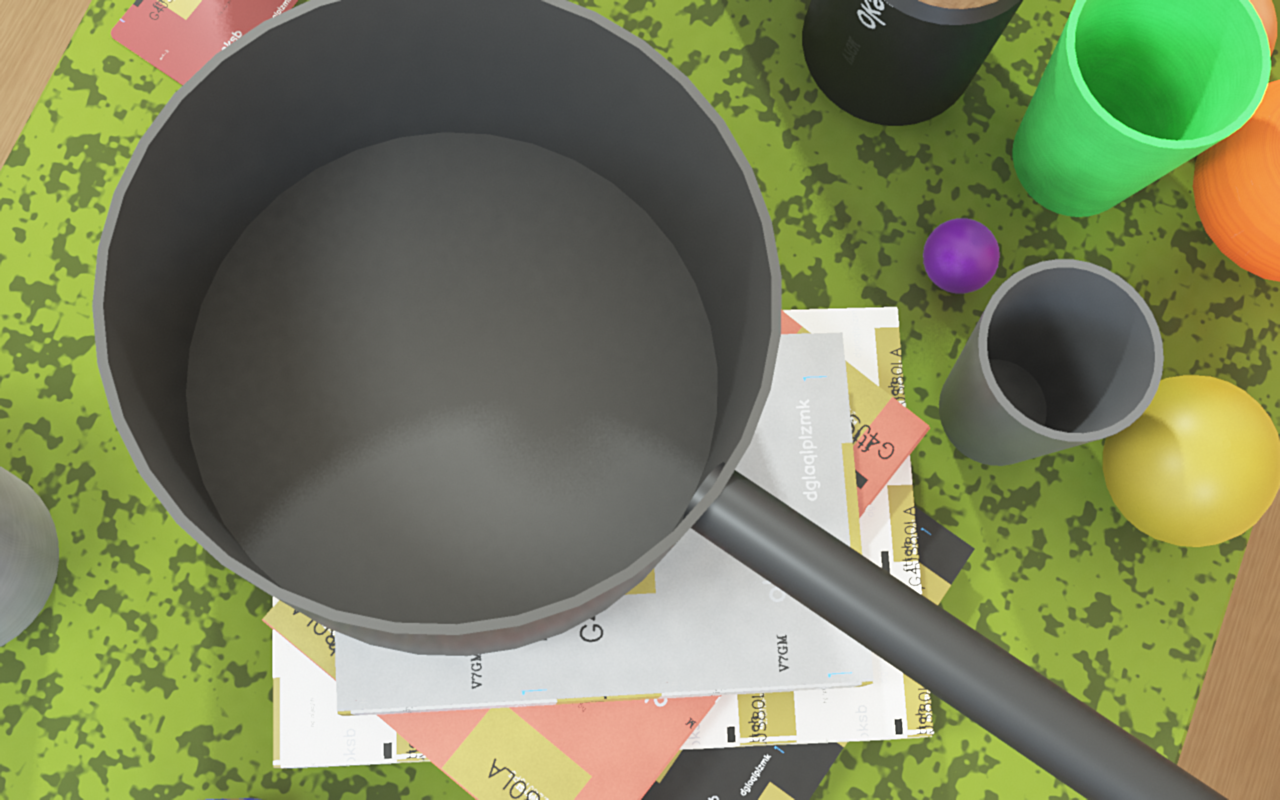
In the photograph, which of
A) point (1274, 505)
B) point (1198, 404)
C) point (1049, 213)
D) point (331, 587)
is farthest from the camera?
point (1274, 505)

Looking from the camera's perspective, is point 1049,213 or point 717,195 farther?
point 1049,213

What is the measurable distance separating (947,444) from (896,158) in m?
0.124

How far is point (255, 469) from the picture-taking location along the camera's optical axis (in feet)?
1.938

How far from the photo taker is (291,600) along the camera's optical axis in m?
0.472

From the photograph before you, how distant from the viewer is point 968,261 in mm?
677

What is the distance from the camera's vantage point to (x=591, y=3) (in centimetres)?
72.2

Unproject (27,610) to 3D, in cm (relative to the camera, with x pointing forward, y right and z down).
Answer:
(63.4, -22.9, 7.9)

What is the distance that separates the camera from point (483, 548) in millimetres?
590

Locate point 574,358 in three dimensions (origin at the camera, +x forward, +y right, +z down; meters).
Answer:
(0.608, -0.023, -0.015)

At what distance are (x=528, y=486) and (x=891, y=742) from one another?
183mm

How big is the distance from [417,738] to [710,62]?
309mm

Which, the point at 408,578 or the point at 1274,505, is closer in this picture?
the point at 408,578

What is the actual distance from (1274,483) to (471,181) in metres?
0.321

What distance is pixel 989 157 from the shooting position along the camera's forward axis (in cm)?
71.9

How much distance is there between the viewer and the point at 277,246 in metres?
0.609

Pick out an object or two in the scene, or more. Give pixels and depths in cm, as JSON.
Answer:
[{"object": "ball", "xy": [961, 255], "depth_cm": 67.7}, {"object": "cup", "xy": [1144, 88], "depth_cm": 69.6}]

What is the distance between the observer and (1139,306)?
605 mm
